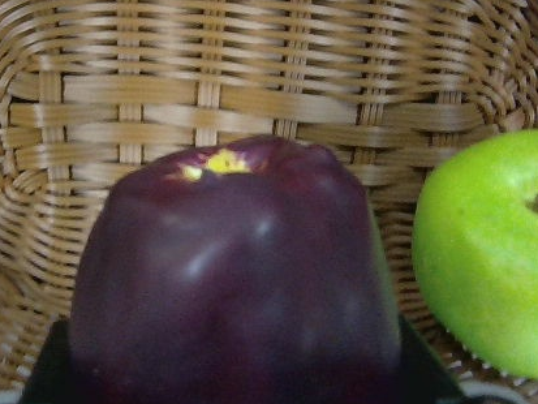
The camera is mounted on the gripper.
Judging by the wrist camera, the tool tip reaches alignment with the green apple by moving up.
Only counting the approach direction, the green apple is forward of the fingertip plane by 0.039 metres.
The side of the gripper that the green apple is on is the right.
